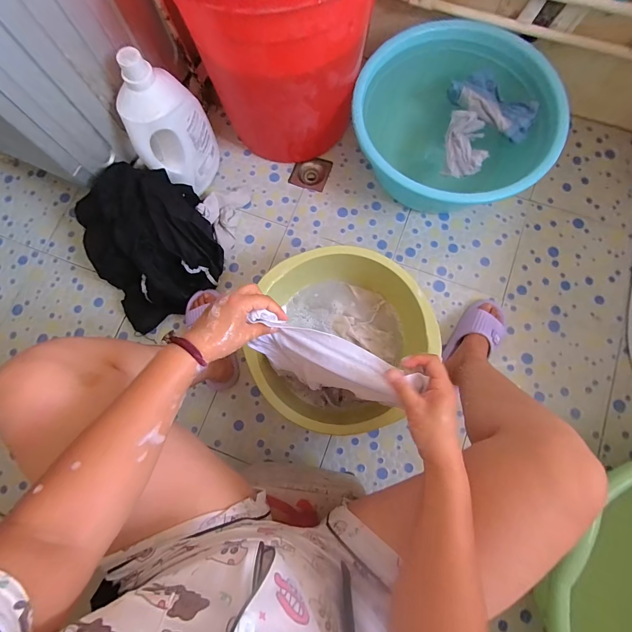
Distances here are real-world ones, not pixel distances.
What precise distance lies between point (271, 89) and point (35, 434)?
692 millimetres

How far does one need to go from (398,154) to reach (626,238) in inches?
24.84

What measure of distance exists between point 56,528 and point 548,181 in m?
1.175

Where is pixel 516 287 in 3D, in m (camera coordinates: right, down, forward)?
(0.518, -0.074, 0.847)

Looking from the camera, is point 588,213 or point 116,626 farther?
point 588,213

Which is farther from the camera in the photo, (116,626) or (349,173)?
(349,173)

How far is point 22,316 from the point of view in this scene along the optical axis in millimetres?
863

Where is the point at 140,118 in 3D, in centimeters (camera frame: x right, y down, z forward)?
(-36.1, -40.7, 67.4)

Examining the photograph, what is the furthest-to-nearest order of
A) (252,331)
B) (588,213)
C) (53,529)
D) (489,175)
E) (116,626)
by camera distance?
(588,213)
(489,175)
(252,331)
(53,529)
(116,626)

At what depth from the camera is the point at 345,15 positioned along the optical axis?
1.826 feet

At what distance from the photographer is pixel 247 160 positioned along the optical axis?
94.2 cm

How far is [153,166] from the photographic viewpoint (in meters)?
0.758

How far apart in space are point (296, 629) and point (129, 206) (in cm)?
77.6

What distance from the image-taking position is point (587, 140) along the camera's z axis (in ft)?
2.965

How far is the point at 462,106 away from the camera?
2.568 feet

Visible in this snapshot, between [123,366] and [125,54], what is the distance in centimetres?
58.4

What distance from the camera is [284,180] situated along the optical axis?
36.59 inches

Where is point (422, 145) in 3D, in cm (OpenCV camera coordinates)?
(27.5, -44.3, 85.1)

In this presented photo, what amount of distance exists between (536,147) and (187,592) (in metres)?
0.963

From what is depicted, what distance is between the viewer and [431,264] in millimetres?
865

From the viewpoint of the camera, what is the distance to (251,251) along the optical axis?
88.4 cm

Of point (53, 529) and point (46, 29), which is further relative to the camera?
point (46, 29)

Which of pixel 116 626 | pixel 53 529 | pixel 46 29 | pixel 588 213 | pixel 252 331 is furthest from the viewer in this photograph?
pixel 588 213
